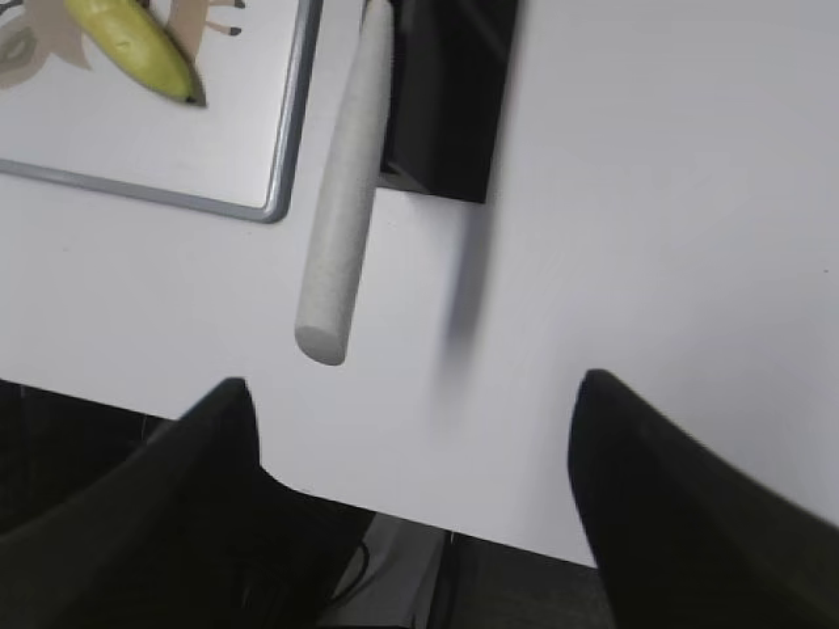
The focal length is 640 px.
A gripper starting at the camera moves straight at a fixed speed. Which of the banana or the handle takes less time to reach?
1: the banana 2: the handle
2: the handle

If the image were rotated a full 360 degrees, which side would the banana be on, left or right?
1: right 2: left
2: left

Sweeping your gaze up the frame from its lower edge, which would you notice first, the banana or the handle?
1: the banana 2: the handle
2: the handle

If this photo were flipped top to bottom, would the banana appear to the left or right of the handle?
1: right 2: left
2: left

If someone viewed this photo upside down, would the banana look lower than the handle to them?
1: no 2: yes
2: yes

